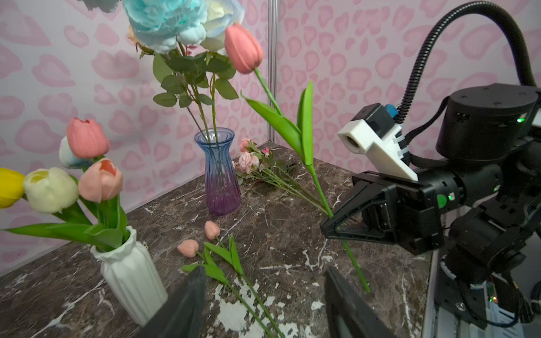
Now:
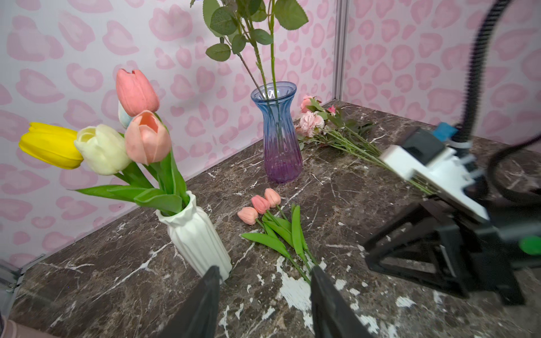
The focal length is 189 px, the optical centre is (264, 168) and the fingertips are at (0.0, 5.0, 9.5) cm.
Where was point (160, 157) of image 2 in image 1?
[112, 196]
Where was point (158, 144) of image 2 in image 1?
[114, 185]
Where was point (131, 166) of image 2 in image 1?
[74, 204]
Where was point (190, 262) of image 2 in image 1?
[123, 301]
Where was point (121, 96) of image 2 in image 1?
[73, 141]
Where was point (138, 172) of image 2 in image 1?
[79, 209]
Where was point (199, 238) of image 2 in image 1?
[137, 273]
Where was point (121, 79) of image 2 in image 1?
[75, 127]
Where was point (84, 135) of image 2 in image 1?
[34, 177]
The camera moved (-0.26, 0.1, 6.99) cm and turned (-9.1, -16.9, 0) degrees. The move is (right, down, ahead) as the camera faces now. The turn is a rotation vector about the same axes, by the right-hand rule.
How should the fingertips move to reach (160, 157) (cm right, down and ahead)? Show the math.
Match in image 1: (112, 196)
Lens distortion: small
Without the rotation = (112, 196) rotated by (9.1, 16.9, 0) degrees = (189, 164)
Parallax in x = 189 − 160 = 29 px
Pixels from centre = 189 − 264 = -75 px
Depth = (focal length × move right − pixels from centre × move ahead) ÷ parallax = (189 × (-0.26) − (-75) × 6.99) ÷ 29 = (-49.14 − (-524.25)) ÷ 29 = 475.11 ÷ 29 = 16.4 cm
Right of the camera = (x − centre x) × depth ÷ focal length = (160 − 264) × 16.4 ÷ 189 = -9.0 cm
Down from the camera = (y − centre y) × depth ÷ focal length = (157 − 168) × 16.4 ÷ 189 = -1.0 cm
Offset = (right, down, depth) − fingertips = (-9.0, -1.0, 16.4) − (0.0, 5.0, 9.5) = (-9.0, -6.0, 6.9) cm
Between the fingers? no
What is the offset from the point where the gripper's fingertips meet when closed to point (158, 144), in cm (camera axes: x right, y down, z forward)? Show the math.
Match in image 1: (114, 185)
Lens distortion: small
Without the rotation = (114, 185) rotated by (9.1, 16.9, 0) degrees = (190, 154)
Parallax in x = 190 − 158 = 32 px
Pixels from centre = 190 − 264 = -74 px
Depth = (focal length × move right − pixels from centre × move ahead) ÷ parallax = (189 × (-0.26) − (-74) × 6.99) ÷ 32 = (-49.14 − (-517.26)) ÷ 32 = 468.12 ÷ 32 = 14.6 cm
Right of the camera ≈ -8.2 cm
Down from the camera ≈ -1.7 cm
Offset = (right, down, depth) − fingertips = (-8.2, -1.7, 14.6) − (0.0, 5.0, 9.5) = (-8.2, -6.7, 5.1) cm
Between the fingers? no
